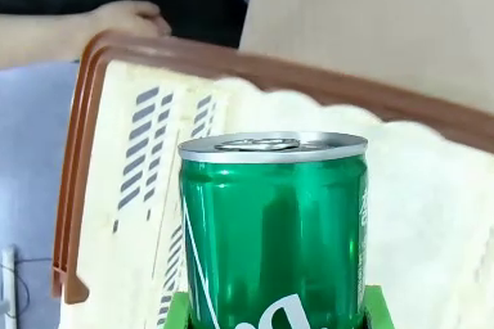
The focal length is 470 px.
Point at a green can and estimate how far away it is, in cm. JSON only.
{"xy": [273, 199], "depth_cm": 10.6}
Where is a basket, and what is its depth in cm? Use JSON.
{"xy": [484, 202], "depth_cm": 36.4}
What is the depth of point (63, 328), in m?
0.254
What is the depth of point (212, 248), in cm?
11.2
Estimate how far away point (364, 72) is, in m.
0.380
